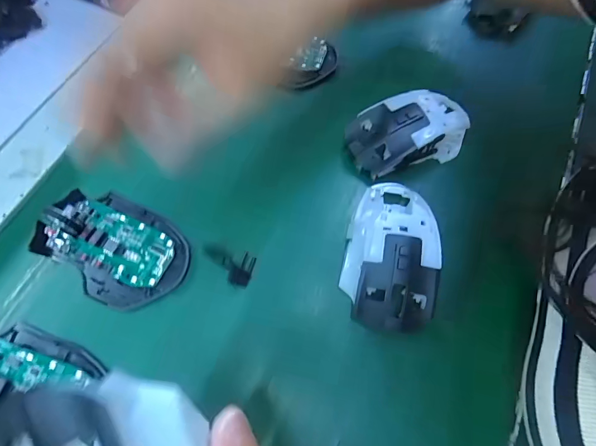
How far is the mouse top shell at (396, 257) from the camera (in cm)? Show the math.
Opposite edges: (405, 186), (380, 331)
True size ≈ 10.7 cm
Apparent size = √((405 − 380)² + (331 − 186)²) = 147 px
Focal length ≈ 360 px
Distance = focal length × true size / apparent size = 360 × 10.7 / 147 = 26.2 cm
